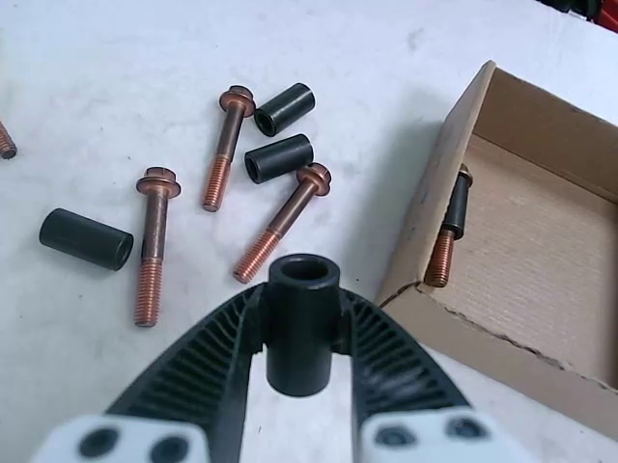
> how far away is the black sleeve at (302,317) from the camera in this shot
Reply in plain English.
11.7 cm from the camera.
> Distance of the spot at pixel (470,162) from the lens? Reply in plain English.
Roughly 28.0 cm from the viewpoint.
> From this vantage point, how far off is the spot at pixel (157,24)? Reply in plain English.
27.9 cm or so.
> the depth at the spot at pixel (523,249)? Reply in plain English.
The depth is 26.0 cm.
